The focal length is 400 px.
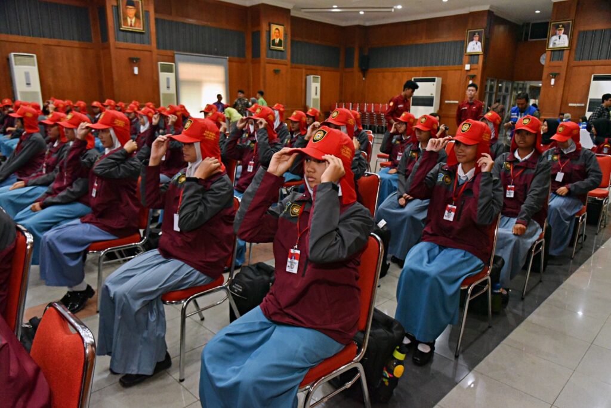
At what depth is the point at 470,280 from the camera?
255cm

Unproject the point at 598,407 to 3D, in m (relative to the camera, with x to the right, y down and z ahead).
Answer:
(1.59, 1.10, 2.16)

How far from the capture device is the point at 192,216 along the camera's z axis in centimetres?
230

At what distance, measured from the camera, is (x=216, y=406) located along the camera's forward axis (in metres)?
1.62

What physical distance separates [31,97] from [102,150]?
6.33 m

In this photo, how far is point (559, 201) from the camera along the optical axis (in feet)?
13.4

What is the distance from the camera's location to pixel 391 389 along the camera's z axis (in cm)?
215

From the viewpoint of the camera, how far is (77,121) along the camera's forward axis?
149 inches

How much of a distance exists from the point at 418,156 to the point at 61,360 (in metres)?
4.03

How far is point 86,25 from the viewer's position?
11.1 metres

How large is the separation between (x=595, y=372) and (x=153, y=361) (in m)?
2.65

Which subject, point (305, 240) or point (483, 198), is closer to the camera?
point (305, 240)

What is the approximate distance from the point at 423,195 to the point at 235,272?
1847mm

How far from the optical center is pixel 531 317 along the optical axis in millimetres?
3082

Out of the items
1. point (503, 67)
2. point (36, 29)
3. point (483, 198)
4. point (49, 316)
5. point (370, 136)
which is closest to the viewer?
point (49, 316)

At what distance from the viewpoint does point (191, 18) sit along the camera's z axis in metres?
12.6

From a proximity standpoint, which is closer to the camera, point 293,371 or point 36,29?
point 293,371

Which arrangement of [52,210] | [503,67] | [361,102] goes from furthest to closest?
1. [361,102]
2. [503,67]
3. [52,210]

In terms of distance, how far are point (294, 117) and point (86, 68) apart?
8850 millimetres

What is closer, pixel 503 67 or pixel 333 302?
pixel 333 302

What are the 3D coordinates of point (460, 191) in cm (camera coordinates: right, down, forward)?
(104, -9, 267)

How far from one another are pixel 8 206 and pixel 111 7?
8.38 metres

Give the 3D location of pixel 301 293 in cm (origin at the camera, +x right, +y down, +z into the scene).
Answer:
(-2, 38, 171)
